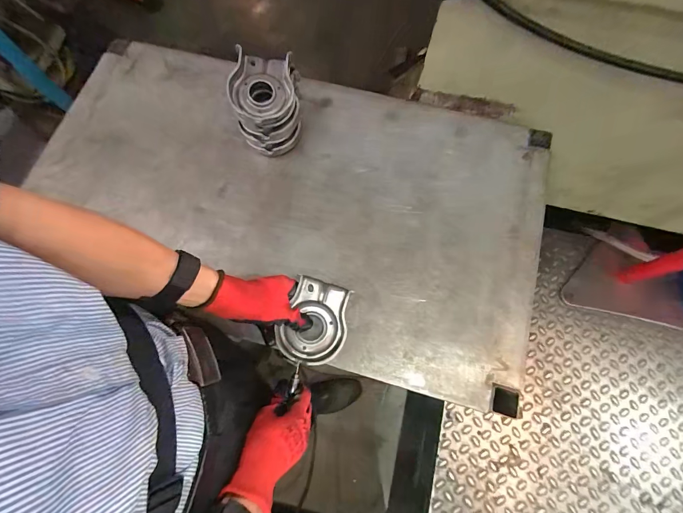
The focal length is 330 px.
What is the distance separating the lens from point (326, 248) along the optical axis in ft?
1.806

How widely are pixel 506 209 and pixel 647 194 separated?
489 mm

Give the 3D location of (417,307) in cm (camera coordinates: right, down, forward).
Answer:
(12.0, 8.0, 51.9)

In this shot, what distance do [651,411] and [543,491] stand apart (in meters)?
0.366

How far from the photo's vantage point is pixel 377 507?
1.087 m

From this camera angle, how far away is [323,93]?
2.115 feet

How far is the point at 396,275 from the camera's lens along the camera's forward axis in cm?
53.5

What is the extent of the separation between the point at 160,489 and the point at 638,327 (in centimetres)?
118.6

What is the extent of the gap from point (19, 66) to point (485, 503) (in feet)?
5.950

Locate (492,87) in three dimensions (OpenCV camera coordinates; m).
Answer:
(0.300, -0.335, 0.650)

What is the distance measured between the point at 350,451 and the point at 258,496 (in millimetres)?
891

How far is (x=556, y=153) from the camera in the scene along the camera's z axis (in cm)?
72.8

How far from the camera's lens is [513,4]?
1.534 ft

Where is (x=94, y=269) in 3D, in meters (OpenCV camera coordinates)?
(-0.229, 0.012, 0.303)

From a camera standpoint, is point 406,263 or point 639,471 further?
point 639,471

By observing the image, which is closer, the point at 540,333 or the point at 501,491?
the point at 501,491

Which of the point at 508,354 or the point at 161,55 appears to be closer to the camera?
the point at 508,354

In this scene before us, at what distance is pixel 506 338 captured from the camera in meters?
0.494

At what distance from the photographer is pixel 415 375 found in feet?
1.592

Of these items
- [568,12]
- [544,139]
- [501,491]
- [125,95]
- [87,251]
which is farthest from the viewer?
[501,491]

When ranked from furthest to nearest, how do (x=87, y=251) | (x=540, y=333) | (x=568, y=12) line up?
(x=540, y=333) → (x=568, y=12) → (x=87, y=251)

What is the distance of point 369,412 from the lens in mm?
1182

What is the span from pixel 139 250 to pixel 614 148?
863mm
